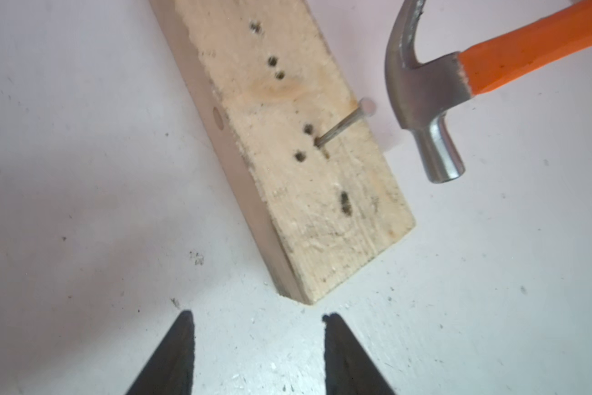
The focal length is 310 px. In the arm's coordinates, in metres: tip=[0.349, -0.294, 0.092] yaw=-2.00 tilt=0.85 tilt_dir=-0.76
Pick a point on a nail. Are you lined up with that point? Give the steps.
Nail: at (341, 125)
Where the gripper would land if lowered straight down: (207, 304)
Offset right in the picture ≈ 0.047 m
Offset up in the picture ≈ 0.078 m
Picture right, in the arm's axes = (cos(yaw), sin(yaw)) = (cos(-2.00), sin(-2.00)) = (-0.416, -0.909)
Picture up, in the arm's axes = (-sin(yaw), cos(yaw)) = (0.909, -0.416)
Move = offset right * picture right + offset up * picture up = 0.047 * (-0.416, -0.909) + 0.078 * (0.909, -0.416) = (0.051, -0.075) m
New position = tip + move = (0.349, -0.294) + (0.051, -0.075) = (0.400, -0.369) m
Distance to move = sqrt(0.051^2 + (-0.075)^2) = 0.091 m
Lined up (within 0.02 m)? 0.091 >= 0.02, so no
